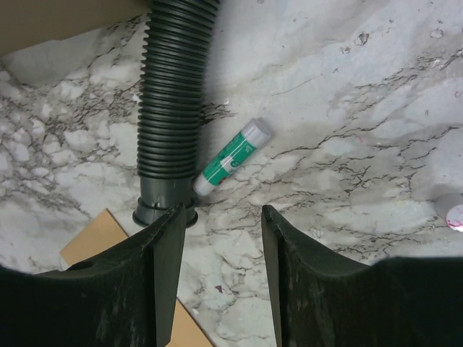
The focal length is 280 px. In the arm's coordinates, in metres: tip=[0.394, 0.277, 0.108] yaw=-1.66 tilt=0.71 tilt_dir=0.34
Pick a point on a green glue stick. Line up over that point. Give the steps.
Green glue stick: at (255, 135)
Going straight down, the gripper lands at: (264, 174)
Error right in the image ≈ -0.003 m
Error up in the image ≈ 0.034 m
Image right, in the arm's axes = (cos(yaw), sin(yaw)) = (cos(-1.66), sin(-1.66)) = (-0.089, -0.996)
Image up, in the arm's axes = (-sin(yaw), cos(yaw)) = (0.996, -0.089)
Move = error right × image right + error up × image up = -0.003 × (-0.089, -0.996) + 0.034 × (0.996, -0.089) = (0.034, 0.000) m
Target = tip + move = (0.394, 0.277) + (0.034, 0.000) = (0.428, 0.277) m
Distance to move = √(0.034² + 0.000²) = 0.034 m
Lined up before moving (within 0.02 m)? 0.034 ≥ 0.02, so no
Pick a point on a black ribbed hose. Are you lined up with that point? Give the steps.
Black ribbed hose: at (181, 24)
Going straight down, the gripper lands at: (264, 174)
Error right in the image ≈ -0.044 m
Error up in the image ≈ 0.107 m
Image right, in the arm's axes = (cos(yaw), sin(yaw)) = (cos(-1.66), sin(-1.66)) = (-0.089, -0.996)
Image up, in the arm's axes = (-sin(yaw), cos(yaw)) = (0.996, -0.089)
Move = error right × image right + error up × image up = -0.044 × (-0.089, -0.996) + 0.107 × (0.996, -0.089) = (0.110, 0.034) m
Target = tip + move = (0.394, 0.277) + (0.110, 0.034) = (0.504, 0.311) m
Distance to move = √(0.110² + 0.034²) = 0.115 m
Lined up (within 0.02 m)? 0.115 ≥ 0.02, so no
